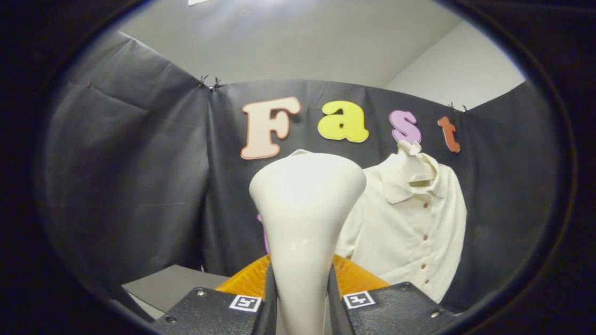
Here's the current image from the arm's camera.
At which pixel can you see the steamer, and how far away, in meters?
(305, 212), 0.10 metres
